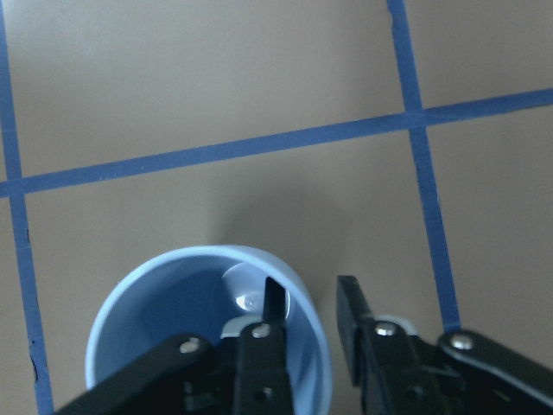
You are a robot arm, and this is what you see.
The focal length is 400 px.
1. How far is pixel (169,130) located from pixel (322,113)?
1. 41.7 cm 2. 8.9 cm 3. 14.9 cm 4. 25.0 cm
2
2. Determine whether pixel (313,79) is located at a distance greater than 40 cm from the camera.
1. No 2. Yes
1
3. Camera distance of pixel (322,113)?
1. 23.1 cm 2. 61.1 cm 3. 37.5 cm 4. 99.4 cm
1
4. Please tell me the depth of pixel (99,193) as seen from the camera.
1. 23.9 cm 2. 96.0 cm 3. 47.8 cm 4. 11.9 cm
1
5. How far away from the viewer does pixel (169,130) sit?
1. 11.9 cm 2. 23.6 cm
2
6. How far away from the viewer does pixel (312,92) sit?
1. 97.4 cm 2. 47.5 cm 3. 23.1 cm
3
